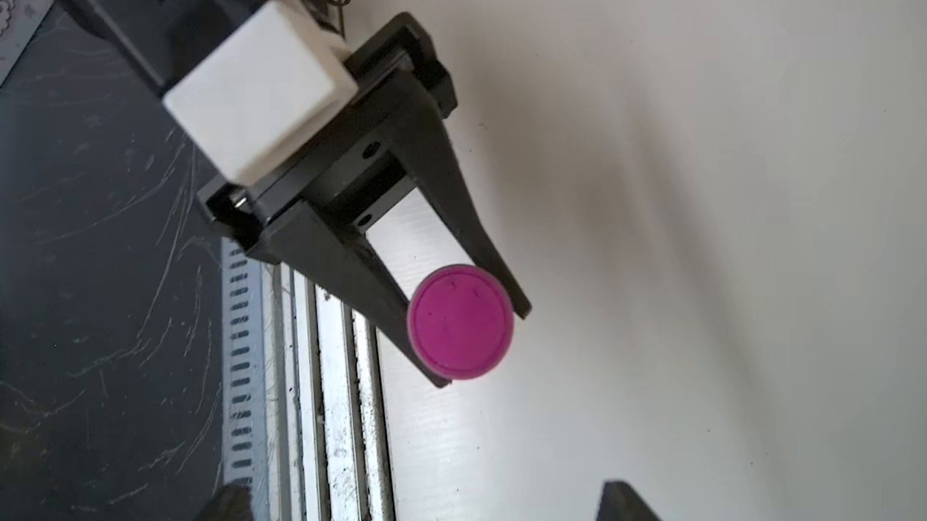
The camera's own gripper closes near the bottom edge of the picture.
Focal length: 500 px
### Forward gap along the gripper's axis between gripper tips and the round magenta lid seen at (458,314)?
64 millimetres

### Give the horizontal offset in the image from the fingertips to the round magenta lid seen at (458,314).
right by 12 millimetres

